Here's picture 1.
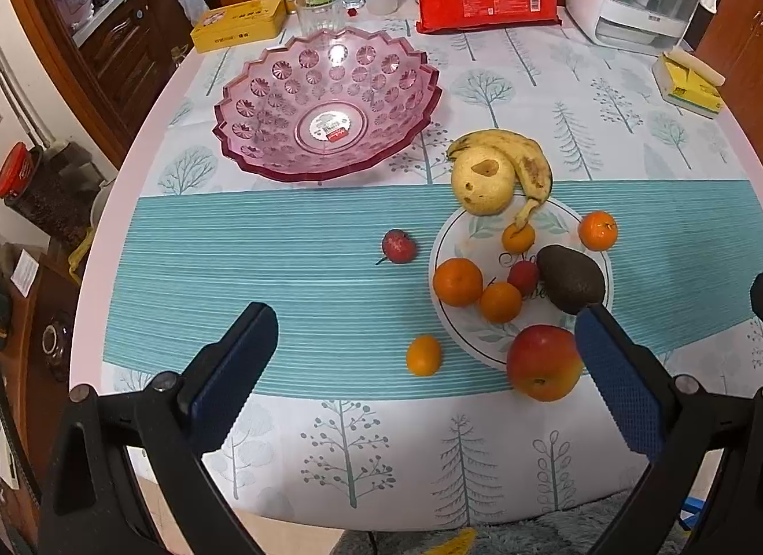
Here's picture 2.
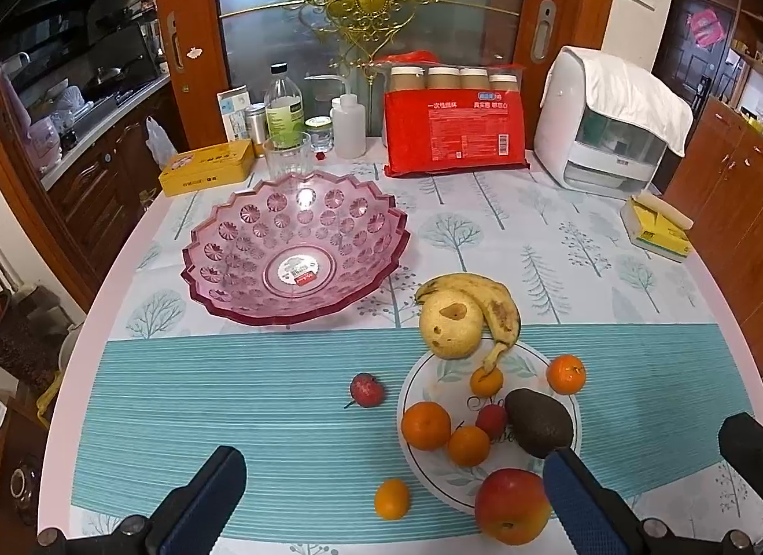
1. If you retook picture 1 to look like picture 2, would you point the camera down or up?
Up
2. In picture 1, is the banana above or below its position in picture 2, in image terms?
Above
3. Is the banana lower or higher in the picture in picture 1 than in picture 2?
Higher
